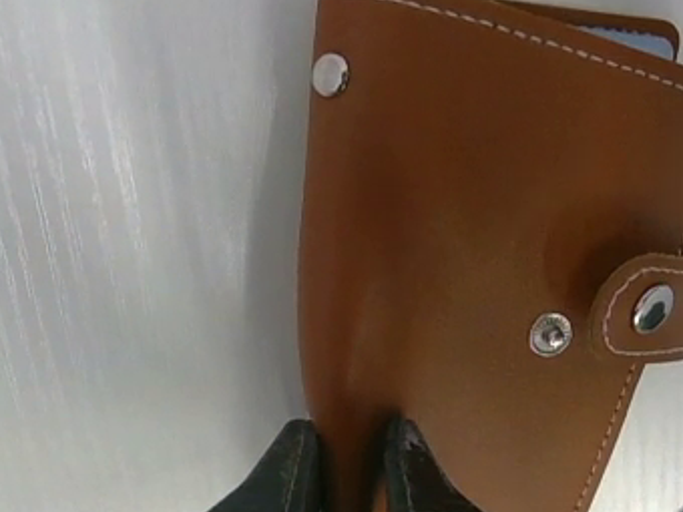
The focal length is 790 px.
Depth comparison of point (x=346, y=87) and point (x=585, y=342): the farther is point (x=585, y=342).
The brown leather card holder near (x=499, y=237) sits 13.9 centimetres from the camera.
The depth of point (x=3, y=330) is 13.1 centimetres.
The estimated depth of point (x=195, y=135) from the camera is 13.3 centimetres.
From the viewpoint of this photo, point (x=471, y=169) is 13.3 centimetres away.
Along the camera's viewing axis, point (x=9, y=396) is 13.4 centimetres out.
